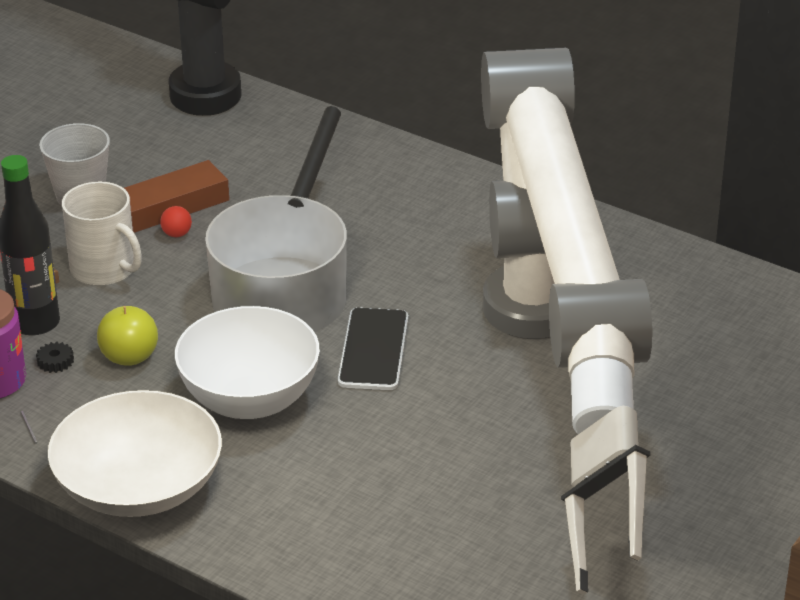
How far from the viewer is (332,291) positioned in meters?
2.661

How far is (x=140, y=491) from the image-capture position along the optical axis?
244.5 centimetres

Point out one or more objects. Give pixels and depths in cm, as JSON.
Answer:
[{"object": "bottle", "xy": [27, 252], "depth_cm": 259.8}, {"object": "ball", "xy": [176, 221], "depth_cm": 280.4}]

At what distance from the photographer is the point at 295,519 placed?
7.921 ft

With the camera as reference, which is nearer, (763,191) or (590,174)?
(763,191)

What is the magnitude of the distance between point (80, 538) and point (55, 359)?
0.828 meters

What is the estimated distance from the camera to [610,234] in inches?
111.48

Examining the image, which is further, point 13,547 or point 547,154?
point 13,547

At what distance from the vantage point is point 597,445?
2.312 meters

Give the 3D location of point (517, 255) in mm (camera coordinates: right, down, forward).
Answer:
(138, -52, 2611)

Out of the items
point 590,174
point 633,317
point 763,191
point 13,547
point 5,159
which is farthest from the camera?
point 590,174

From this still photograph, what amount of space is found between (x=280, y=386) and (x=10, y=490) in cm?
33.5

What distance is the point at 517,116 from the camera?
2.573 m

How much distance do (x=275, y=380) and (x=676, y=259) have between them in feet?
1.802

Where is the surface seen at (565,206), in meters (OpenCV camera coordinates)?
(0.185, -0.104, 2.480)

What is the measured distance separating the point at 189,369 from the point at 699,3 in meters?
2.379

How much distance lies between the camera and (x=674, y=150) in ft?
13.855

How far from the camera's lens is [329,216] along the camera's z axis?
271.8cm
